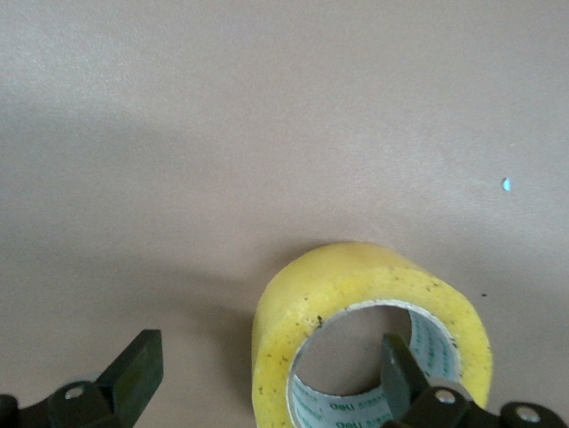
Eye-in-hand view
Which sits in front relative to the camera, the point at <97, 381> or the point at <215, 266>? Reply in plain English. Pretty sure it's the point at <97, 381>.
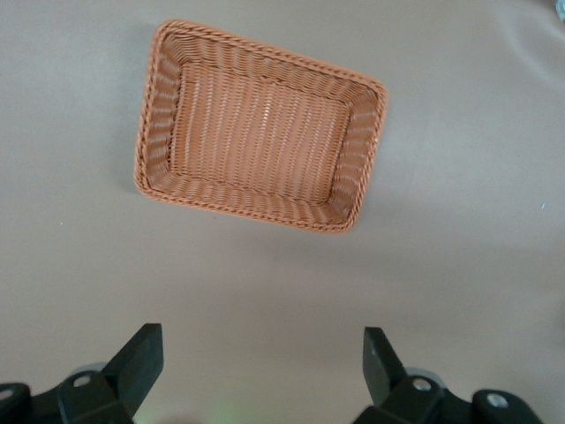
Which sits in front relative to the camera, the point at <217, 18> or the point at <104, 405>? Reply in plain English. Pretty sure it's the point at <104, 405>.
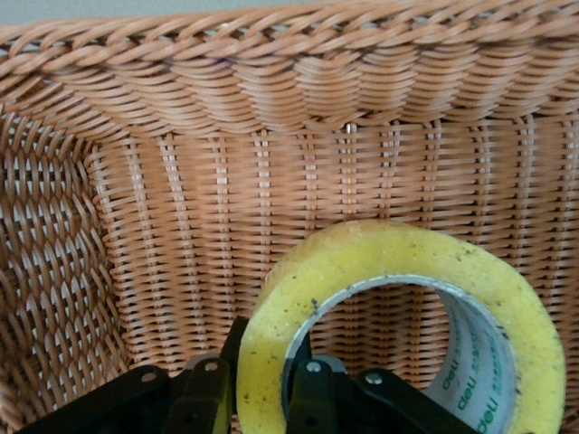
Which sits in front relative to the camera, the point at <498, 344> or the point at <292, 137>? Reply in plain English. Pretty sure it's the point at <498, 344>.
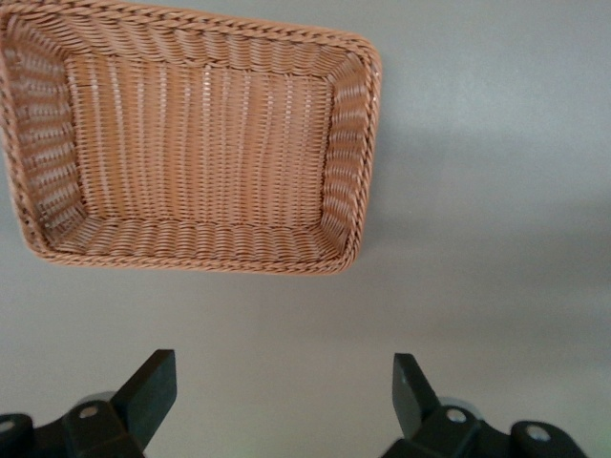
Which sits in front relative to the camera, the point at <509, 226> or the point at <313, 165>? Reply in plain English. Pretty sure it's the point at <313, 165>.
